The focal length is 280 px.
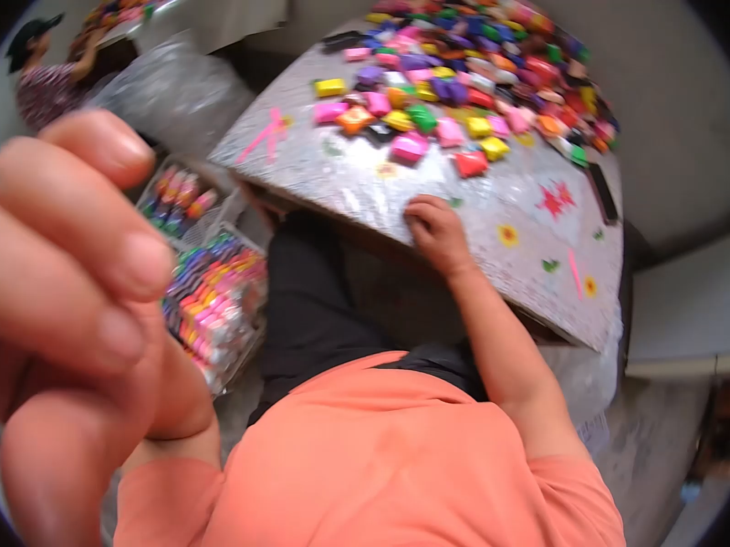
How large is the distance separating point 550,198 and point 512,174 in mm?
101

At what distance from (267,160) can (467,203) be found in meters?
0.376

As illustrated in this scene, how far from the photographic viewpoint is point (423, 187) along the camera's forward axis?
1.545 ft

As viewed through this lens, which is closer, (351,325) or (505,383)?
(505,383)

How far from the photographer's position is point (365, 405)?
9.67 inches

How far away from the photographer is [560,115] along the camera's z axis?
0.520 m

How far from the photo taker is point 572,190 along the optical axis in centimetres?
50.9

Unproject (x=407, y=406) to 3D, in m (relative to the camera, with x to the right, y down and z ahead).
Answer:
(0.042, 0.130, 0.250)

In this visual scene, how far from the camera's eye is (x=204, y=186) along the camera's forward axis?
1.084m

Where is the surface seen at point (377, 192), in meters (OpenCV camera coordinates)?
(0.021, -0.138, 0.465)

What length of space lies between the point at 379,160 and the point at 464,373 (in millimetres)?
384

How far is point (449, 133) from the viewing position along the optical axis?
0.480 m

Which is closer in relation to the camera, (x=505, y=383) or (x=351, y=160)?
(x=505, y=383)

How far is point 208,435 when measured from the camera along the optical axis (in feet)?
0.708

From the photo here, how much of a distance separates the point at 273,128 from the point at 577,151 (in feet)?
2.410

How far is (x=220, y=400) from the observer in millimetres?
925

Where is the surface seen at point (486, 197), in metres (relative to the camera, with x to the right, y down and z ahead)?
(0.225, -0.141, 0.473)

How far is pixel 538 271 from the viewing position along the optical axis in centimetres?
45.5

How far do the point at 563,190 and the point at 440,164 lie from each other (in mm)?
311

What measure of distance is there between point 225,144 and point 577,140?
882mm
